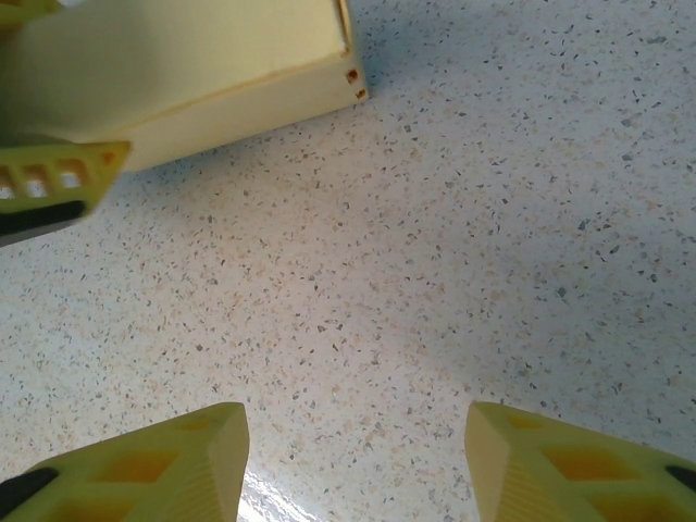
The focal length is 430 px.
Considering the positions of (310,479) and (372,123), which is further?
(372,123)

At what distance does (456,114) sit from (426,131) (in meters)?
0.017

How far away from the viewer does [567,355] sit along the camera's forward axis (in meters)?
0.175

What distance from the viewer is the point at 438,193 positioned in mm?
210

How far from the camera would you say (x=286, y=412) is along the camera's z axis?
0.205 meters

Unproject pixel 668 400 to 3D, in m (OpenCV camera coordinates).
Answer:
(0.121, 0.051, 0.160)

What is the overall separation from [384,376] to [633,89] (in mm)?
175

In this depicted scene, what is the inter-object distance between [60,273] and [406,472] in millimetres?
249

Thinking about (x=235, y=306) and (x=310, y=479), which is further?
(x=235, y=306)

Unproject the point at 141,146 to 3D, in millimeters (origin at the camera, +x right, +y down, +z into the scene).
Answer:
(-88, -50, 178)

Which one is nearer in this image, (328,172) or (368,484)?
(368,484)

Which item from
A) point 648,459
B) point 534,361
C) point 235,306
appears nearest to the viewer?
point 648,459

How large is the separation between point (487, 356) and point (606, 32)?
168 mm

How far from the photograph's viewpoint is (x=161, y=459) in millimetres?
72

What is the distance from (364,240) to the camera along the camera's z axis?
216mm

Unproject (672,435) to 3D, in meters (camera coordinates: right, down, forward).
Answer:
(0.120, 0.063, 0.157)

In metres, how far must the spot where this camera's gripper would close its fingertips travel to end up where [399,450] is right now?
0.105

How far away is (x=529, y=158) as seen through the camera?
0.659ft

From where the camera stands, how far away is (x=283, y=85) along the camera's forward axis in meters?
0.147

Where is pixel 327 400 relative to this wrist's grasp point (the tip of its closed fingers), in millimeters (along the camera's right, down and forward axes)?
(-12, 29, 107)

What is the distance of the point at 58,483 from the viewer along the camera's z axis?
0.202 ft

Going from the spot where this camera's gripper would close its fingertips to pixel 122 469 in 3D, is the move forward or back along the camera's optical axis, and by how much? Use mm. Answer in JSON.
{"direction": "back", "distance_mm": 22}

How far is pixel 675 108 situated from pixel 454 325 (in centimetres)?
13.7

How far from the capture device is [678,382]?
0.161 meters

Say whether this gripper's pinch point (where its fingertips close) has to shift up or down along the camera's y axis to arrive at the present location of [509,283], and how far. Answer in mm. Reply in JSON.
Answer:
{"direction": "up", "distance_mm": 27}

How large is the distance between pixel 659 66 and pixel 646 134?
35mm

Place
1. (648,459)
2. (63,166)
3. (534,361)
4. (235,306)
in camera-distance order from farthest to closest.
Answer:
(235,306) → (534,361) → (63,166) → (648,459)
